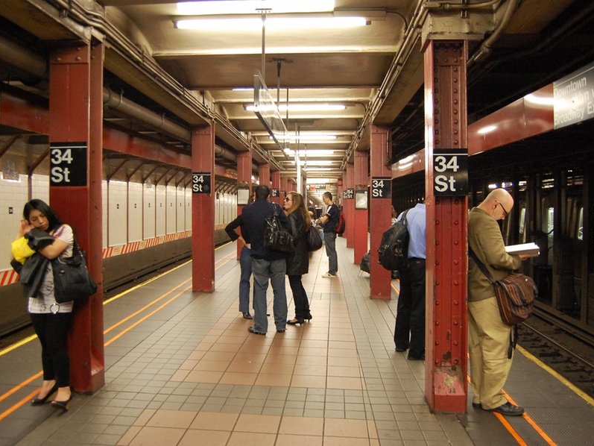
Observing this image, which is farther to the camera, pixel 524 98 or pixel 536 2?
pixel 524 98

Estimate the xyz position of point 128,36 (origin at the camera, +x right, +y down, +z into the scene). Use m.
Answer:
(-2.09, -2.31, 5.46)

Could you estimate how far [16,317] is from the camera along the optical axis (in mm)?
6639

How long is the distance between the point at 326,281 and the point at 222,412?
651 cm

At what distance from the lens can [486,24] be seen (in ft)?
12.2

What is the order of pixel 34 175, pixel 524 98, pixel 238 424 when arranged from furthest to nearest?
pixel 34 175 → pixel 524 98 → pixel 238 424

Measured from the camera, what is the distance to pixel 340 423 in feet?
11.1

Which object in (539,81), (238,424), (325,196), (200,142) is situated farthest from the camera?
(325,196)

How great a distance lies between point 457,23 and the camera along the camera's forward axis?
3.68 m

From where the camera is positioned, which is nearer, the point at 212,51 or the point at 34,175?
the point at 212,51

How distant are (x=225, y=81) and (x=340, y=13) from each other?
9.19ft

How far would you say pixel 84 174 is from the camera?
3.89 metres

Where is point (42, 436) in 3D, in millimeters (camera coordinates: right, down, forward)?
(-1830, 1538, 3170)

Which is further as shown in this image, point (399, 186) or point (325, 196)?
point (399, 186)

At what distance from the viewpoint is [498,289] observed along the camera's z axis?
11.4 ft

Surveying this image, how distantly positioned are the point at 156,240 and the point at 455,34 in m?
11.4

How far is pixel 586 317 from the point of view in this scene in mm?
5964

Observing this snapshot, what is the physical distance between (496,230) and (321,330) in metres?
3.11

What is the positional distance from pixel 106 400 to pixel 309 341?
245 cm

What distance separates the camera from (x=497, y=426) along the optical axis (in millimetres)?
3361

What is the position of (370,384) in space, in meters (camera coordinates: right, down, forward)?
(0.70, 1.52, 4.15)

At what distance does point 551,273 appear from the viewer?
7891 millimetres

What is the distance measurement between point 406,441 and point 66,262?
2.95 meters
